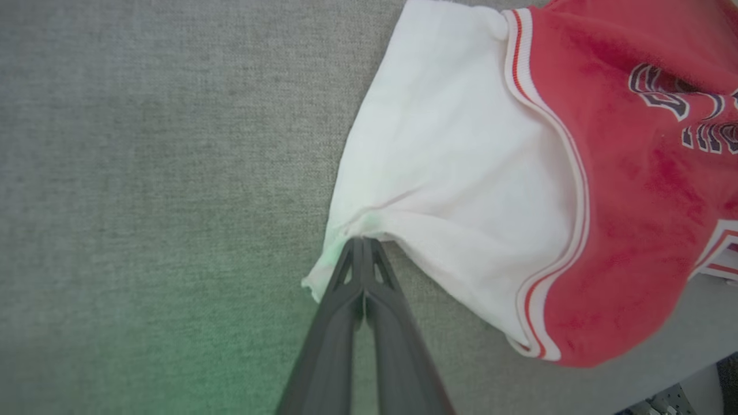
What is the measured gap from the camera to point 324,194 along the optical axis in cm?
12.3

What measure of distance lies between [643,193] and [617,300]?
69 millimetres

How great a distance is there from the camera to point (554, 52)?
0.161m

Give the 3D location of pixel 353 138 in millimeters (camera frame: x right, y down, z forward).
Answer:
(-6, -27, 125)

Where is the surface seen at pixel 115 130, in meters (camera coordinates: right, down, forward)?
(-0.095, -0.026, 0.103)

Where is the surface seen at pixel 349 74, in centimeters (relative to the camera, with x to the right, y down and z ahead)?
(-0.9, -5.9, 13.1)

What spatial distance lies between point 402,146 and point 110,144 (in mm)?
116

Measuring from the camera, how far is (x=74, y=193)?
9.9 cm

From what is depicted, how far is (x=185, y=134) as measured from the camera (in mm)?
111

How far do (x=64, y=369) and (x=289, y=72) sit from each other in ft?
0.470

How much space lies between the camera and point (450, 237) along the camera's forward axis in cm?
13.1

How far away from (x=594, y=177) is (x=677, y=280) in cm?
8.7

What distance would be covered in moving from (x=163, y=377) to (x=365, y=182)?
10.8 centimetres

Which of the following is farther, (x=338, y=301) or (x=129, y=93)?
(x=129, y=93)

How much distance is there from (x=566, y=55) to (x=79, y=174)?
0.809ft

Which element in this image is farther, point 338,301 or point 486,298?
point 486,298

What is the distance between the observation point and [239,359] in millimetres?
108

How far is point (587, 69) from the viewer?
0.169m

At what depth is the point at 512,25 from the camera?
151 millimetres

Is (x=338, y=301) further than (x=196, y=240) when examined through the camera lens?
No

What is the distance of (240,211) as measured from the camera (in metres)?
0.114
